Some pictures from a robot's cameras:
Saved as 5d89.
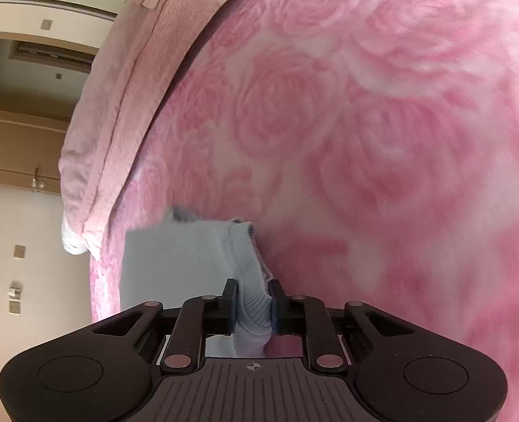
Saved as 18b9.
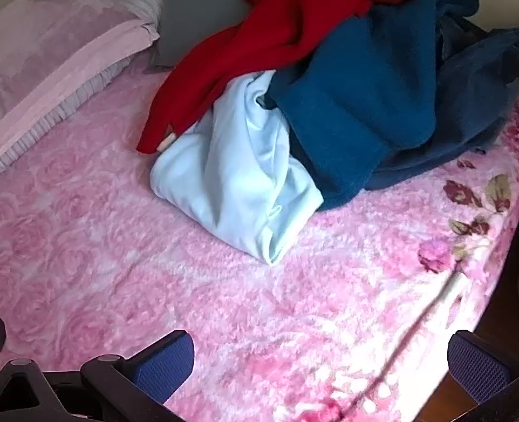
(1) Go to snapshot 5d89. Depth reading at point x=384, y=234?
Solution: 0.124 m
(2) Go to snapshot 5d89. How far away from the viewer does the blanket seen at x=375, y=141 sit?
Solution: 0.137 m
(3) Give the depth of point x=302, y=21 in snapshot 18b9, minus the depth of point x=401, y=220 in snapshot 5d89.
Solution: 0.436 m
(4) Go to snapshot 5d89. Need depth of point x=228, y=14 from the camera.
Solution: 0.307 m
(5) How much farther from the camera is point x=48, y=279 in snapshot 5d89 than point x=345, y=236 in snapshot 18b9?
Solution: 0.769 m
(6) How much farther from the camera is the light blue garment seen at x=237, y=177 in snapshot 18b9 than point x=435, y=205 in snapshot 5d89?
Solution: 0.415 m
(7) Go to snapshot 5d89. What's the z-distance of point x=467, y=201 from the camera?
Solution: 0.091 m
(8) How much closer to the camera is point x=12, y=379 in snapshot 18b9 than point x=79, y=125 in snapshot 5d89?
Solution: 0.398 m
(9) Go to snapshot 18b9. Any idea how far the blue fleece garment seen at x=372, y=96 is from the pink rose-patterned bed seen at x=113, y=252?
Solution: 0.443 m
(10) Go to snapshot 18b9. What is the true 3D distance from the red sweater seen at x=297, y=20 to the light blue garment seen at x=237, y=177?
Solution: 0.262 m
